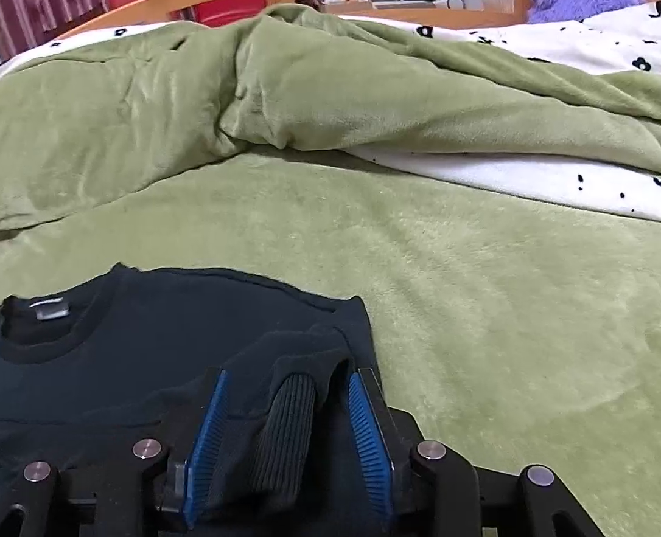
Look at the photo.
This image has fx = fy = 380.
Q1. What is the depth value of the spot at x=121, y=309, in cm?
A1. 27.2 cm

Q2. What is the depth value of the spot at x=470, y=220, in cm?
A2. 31.4 cm

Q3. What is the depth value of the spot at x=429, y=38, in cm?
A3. 41.9 cm

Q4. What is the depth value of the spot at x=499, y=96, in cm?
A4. 32.3 cm

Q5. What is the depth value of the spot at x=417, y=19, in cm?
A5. 75.2 cm

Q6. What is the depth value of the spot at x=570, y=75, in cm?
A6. 33.0 cm

